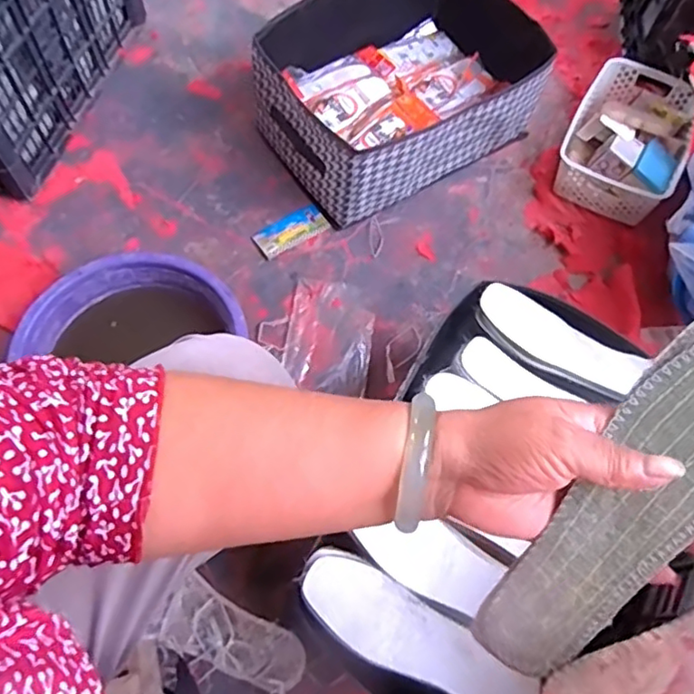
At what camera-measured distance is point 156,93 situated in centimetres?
113.9

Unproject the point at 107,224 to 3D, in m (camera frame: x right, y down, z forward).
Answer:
(-0.396, -0.204, 1.010)

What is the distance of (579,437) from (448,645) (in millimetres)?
370

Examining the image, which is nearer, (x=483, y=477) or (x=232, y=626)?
(x=483, y=477)

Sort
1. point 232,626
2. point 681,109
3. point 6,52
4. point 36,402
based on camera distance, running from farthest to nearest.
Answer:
point 681,109
point 6,52
point 232,626
point 36,402

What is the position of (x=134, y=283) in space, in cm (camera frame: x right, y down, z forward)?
(-30.4, -9.2, 87.5)

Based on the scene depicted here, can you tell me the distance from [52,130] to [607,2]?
118.1 cm

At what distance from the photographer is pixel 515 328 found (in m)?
0.759

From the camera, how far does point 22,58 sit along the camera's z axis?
946mm

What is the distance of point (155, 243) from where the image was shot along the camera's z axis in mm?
996

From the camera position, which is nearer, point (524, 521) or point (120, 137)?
point (524, 521)

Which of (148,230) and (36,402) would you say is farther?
(148,230)

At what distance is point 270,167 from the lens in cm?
105.4

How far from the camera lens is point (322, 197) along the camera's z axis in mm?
986

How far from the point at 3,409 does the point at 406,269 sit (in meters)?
0.762

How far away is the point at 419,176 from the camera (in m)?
0.991

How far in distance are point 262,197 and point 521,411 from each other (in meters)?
0.813

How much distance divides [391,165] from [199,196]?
13.72 inches

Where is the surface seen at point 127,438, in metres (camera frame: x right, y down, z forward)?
(-0.110, 0.046, 0.310)

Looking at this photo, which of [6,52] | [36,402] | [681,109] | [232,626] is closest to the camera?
[36,402]

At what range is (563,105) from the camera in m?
1.153

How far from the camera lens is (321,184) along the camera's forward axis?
3.158ft

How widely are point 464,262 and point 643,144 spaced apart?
0.373 metres
